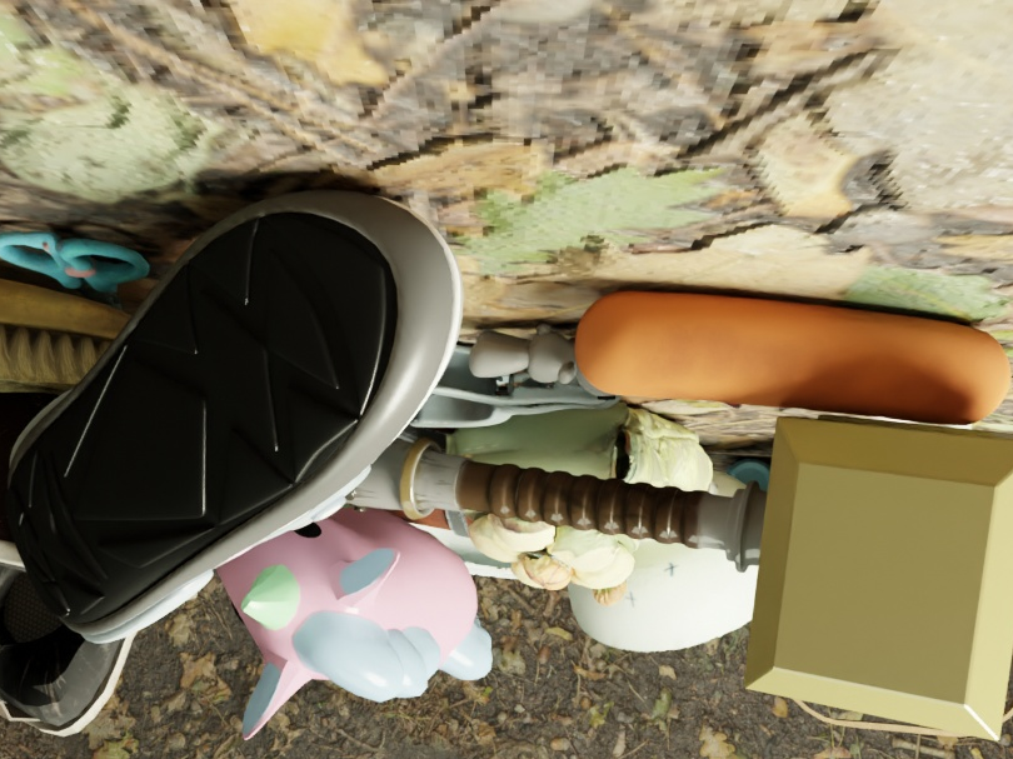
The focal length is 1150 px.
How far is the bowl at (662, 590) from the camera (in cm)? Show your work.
Edge pixels: (567, 588), (752, 612)
Physical size ≈ 12.7 cm
Size in the image = √((752 − 567)² + (612 − 588)²) = 187 px
Depth = focal length × physical size ÷ size in the image = 1150 × 12.7 ÷ 187 = 78.1 cm
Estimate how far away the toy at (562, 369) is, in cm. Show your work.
Edge pixels: (469, 365), (671, 398)
Physical size ≈ 8.6 cm
Size in the image = √((671 − 469)² + (398 − 365)²) = 205 px
Depth = focal length × physical size ÷ size in the image = 1150 × 8.6 ÷ 205 = 48.2 cm
